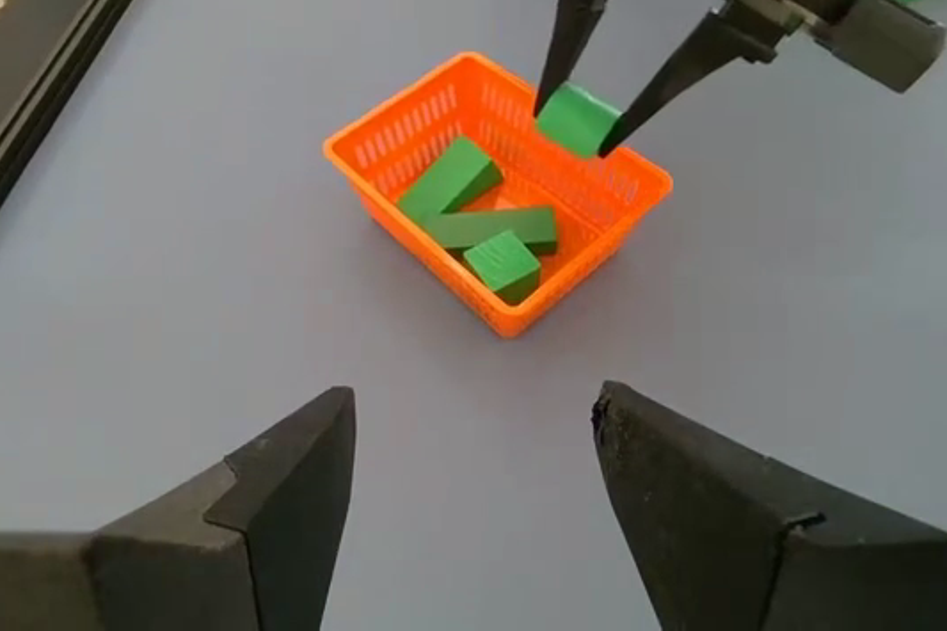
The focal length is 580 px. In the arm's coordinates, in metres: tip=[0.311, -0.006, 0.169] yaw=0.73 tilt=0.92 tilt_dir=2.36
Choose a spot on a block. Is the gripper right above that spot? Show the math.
Block: pixel (578, 119)
Going straight down, the gripper lands at: (480, 571)
Offset right in the picture ≈ 0.054 m
Offset up in the picture ≈ 0.169 m
Picture right, in the arm's axes = (cos(yaw), sin(yaw)) = (cos(0.73), sin(0.73)) = (0.745, 0.667)
Picture up, in the arm's axes = (-sin(yaw), cos(yaw)) = (-0.667, 0.745)
Move = offset right × picture right + offset up × picture up = 0.054 × (0.745, 0.667) + 0.169 × (-0.667, 0.745) = (-0.072, 0.162) m
Target = tip + move = (0.311, -0.006) + (-0.072, 0.162) = (0.239, 0.156) m
Distance to move = √((-0.072)² + 0.162²) = 0.177 m
Lined up (within 0.02 m)? 0.177 ≥ 0.02, so no
